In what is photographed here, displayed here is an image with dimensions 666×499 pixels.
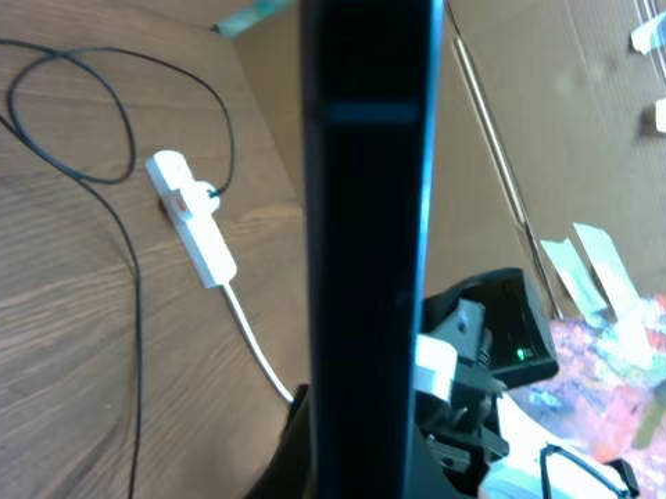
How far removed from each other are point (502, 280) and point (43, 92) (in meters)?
0.564

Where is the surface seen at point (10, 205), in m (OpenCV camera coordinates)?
(-0.323, -0.044, 0.472)

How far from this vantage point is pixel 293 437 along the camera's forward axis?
0.246 feet

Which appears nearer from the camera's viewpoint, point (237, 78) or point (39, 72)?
point (39, 72)

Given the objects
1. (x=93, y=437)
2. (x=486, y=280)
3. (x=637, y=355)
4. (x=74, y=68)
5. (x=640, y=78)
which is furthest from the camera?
(x=637, y=355)

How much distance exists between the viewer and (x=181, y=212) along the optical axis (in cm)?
64.1

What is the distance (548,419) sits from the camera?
974 mm

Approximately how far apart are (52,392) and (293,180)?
0.670 m

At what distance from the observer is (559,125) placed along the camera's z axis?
2.669ft

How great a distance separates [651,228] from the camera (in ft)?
2.649

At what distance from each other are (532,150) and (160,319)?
70.8 centimetres

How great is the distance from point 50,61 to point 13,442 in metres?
0.435

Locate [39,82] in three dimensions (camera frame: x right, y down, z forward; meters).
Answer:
(-0.342, -0.196, 0.548)

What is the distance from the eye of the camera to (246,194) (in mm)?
851

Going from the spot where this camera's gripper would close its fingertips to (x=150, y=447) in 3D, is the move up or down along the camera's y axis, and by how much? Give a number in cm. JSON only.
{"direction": "down", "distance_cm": 18.7}

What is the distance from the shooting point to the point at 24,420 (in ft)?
1.380

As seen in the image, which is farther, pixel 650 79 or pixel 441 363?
pixel 650 79

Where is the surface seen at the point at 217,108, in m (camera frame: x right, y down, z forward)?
(-0.215, -0.263, 0.857)

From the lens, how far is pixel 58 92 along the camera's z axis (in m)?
0.567

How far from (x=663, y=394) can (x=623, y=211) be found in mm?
404

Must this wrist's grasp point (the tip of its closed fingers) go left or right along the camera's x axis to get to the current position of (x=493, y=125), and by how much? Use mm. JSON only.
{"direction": "right", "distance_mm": 304}

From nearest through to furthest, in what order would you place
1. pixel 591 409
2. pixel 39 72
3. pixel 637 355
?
pixel 39 72 → pixel 637 355 → pixel 591 409

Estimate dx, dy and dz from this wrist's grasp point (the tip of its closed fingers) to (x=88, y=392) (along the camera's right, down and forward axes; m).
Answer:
(-0.256, 0.113, 0.382)

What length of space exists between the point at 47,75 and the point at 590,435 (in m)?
1.169

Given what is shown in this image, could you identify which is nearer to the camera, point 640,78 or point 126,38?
point 126,38

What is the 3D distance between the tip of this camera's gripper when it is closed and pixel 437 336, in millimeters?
91

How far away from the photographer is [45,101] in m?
0.547
